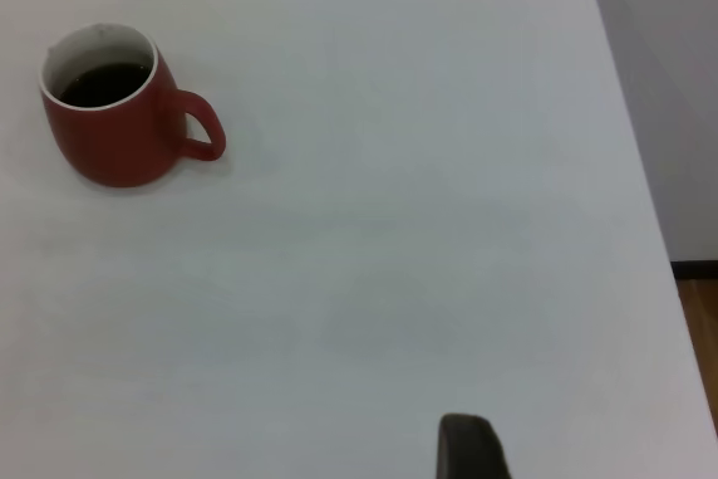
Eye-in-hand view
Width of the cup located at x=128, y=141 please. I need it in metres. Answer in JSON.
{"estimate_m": 0.089}
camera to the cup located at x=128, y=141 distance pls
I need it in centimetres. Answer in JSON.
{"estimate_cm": 52.9}
